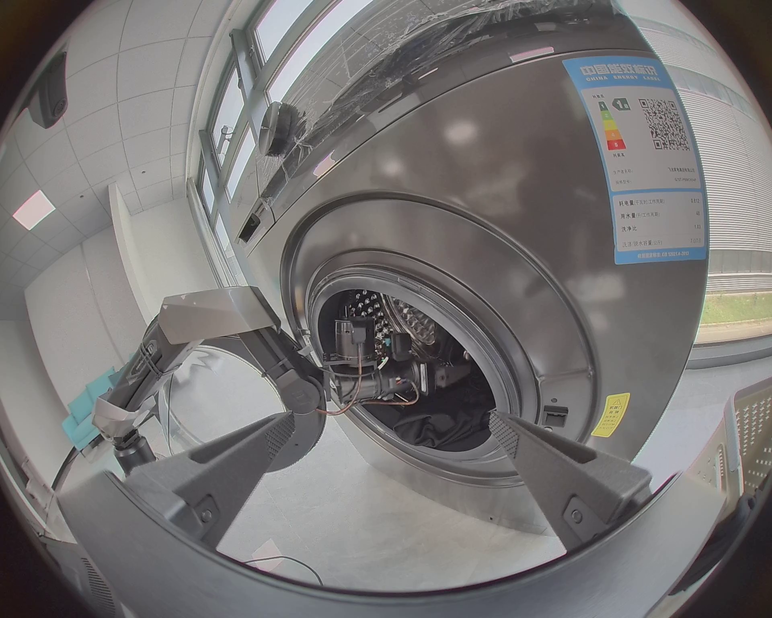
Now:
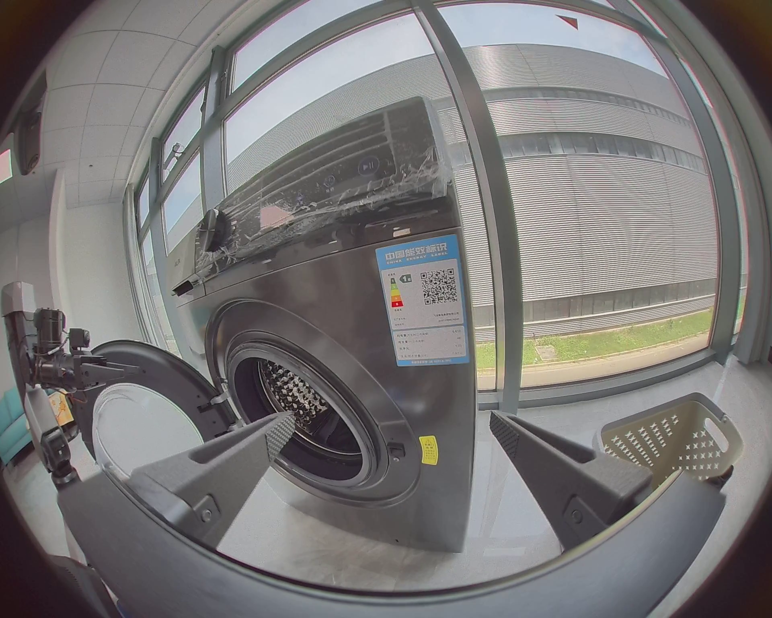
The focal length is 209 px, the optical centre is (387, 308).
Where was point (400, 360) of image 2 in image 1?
[621, 253]
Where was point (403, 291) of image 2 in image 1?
[621, 124]
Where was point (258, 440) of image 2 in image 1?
on the gripper
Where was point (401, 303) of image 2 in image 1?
[621, 143]
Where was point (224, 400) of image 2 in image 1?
[307, 354]
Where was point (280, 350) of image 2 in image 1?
[384, 273]
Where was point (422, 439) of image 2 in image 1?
[611, 400]
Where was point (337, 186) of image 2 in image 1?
out of view
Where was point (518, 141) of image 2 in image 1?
out of view
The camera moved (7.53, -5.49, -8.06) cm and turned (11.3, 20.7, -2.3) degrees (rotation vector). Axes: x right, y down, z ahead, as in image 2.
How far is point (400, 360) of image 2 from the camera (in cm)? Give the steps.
In image 1: (621, 253)
Lens distortion: too large to triangulate
Estimated depth ≈ 19.2 cm
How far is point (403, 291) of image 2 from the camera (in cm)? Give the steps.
In image 1: (621, 124)
Lens distortion: too large to triangulate
Estimated depth ≈ 17.2 cm
